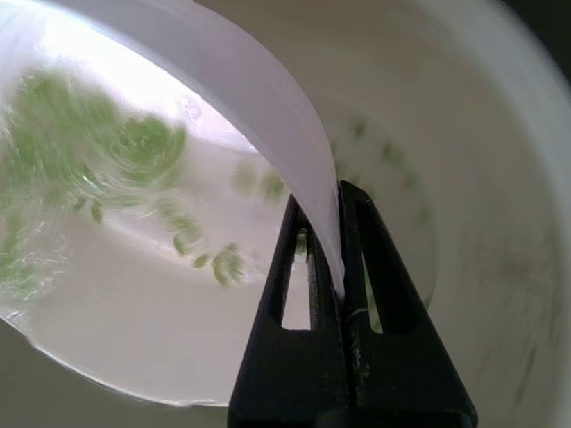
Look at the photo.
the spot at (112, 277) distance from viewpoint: 15.9 cm
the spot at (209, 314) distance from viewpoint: 15.9 cm
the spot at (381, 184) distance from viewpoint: 24.2 cm
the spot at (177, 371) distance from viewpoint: 14.7 cm
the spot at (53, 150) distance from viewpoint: 14.3 cm
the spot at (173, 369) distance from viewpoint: 14.7 cm
